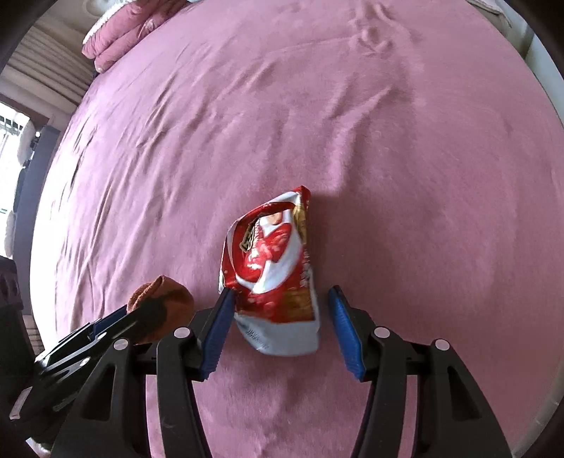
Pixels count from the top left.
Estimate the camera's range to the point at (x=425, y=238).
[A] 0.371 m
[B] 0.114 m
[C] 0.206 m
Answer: B
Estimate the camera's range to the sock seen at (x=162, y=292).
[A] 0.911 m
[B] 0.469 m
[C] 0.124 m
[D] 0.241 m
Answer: C
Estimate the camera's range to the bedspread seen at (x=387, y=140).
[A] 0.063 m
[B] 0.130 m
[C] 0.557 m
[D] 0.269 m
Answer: B
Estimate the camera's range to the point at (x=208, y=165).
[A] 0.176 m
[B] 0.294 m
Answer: A
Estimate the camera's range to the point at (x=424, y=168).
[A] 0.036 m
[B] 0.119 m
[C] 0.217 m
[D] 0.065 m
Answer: B
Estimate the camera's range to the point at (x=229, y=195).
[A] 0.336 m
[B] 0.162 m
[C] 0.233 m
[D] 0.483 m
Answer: B
